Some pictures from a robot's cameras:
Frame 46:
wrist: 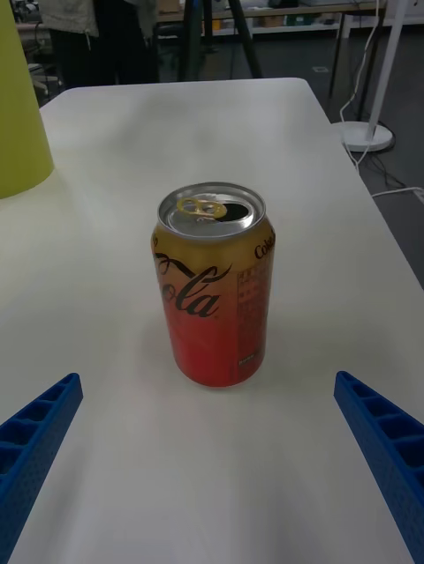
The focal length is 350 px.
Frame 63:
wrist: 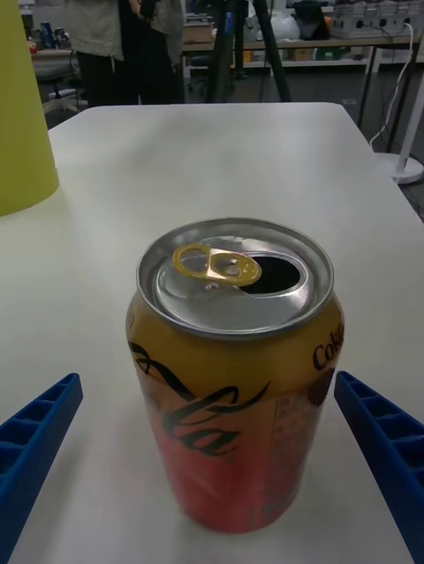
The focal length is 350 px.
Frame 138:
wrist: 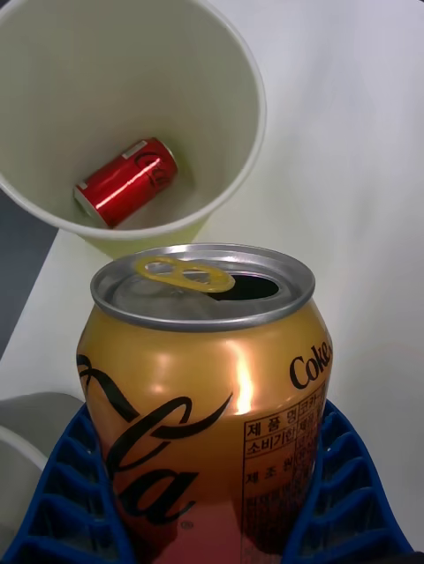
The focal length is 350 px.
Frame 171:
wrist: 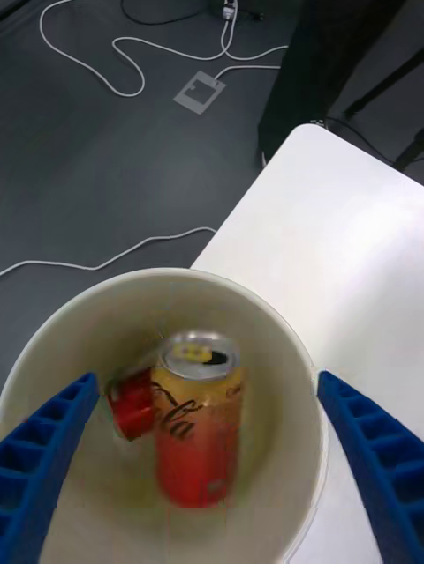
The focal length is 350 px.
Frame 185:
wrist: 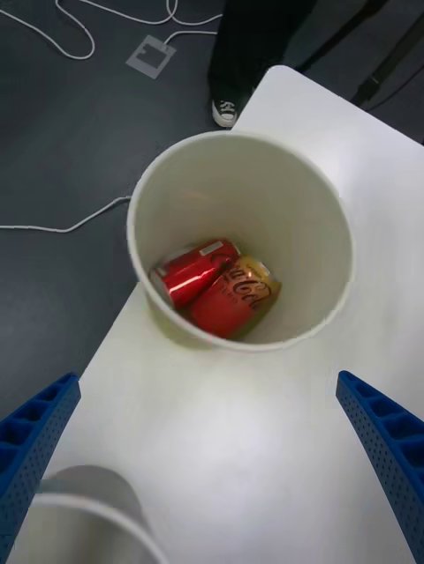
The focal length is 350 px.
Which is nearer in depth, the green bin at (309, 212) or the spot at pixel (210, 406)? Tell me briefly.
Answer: Pretty sure it's the green bin at (309, 212).
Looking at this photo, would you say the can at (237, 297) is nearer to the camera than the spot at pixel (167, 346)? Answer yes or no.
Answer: Yes
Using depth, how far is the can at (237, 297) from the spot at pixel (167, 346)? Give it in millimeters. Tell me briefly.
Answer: My estimate is 140 millimetres.
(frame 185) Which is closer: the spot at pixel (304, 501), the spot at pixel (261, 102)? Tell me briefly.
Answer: The closer one is the spot at pixel (304, 501).
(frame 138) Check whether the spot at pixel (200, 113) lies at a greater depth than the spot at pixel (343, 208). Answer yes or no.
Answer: No
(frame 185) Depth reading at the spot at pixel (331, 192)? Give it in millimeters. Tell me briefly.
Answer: Its depth is about 332 millimetres.
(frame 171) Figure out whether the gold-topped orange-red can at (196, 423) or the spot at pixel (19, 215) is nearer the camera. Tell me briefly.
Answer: Closer: the gold-topped orange-red can at (196, 423)
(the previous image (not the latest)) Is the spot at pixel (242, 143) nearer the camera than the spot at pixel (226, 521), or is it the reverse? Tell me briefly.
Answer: The spot at pixel (226, 521) sits closer.
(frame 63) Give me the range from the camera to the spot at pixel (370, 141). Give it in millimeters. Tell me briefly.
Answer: About 2691 millimetres from the camera.
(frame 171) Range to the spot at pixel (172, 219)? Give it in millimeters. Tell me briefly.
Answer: The spot at pixel (172, 219) sits about 1404 millimetres away.
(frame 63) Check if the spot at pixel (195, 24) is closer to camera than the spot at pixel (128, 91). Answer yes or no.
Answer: No
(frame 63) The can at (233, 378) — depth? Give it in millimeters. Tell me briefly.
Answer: Approximately 83 millimetres.
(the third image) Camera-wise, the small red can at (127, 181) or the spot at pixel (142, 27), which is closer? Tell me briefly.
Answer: It's the spot at pixel (142, 27).
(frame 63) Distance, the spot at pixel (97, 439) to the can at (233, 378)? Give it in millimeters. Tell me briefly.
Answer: Roughly 138 millimetres.
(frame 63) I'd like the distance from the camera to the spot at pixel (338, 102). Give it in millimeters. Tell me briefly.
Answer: Estimated at 3692 millimetres.
